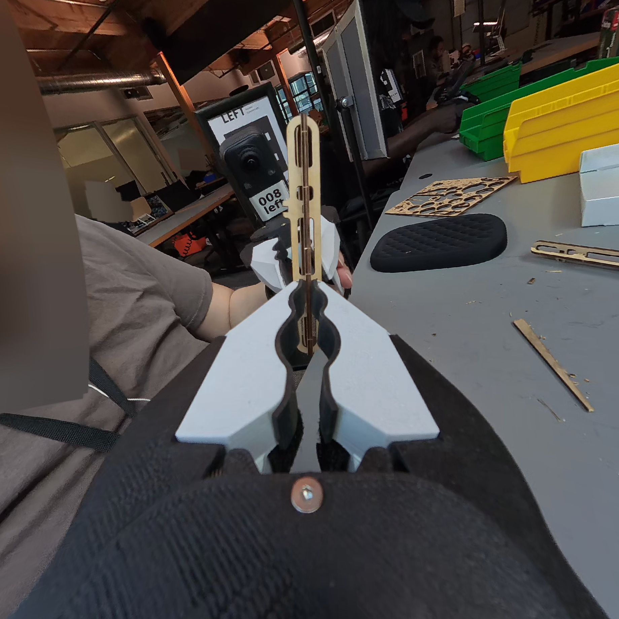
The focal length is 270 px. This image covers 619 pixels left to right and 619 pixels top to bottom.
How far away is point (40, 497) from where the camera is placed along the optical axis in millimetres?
201

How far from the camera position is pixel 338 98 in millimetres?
713

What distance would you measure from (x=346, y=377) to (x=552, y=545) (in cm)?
5.0

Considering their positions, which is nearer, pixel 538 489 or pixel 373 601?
pixel 373 601

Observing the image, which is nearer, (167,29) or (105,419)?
(105,419)

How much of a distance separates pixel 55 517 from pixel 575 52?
2.14m

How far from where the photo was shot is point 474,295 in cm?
30.5

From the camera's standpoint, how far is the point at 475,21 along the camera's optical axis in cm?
489.7

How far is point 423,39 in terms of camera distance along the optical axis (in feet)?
12.34

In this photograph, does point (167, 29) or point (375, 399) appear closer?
point (375, 399)

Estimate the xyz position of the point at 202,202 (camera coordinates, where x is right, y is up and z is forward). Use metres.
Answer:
(-1.007, 1.008, 2.556)

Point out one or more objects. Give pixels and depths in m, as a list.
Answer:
- punched-out sheet (450, 195): 0.545 m
- long slotted wooden strip (312, 179): 0.132 m
- white box (608, 186): 0.367 m

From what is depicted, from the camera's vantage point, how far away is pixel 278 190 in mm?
272

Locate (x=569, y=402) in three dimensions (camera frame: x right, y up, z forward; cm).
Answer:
(18.3, -6.5, 19.0)

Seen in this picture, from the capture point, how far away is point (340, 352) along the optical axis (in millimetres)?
88

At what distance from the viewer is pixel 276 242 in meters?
0.22

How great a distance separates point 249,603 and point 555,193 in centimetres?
57.3

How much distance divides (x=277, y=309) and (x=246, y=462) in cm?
6.1
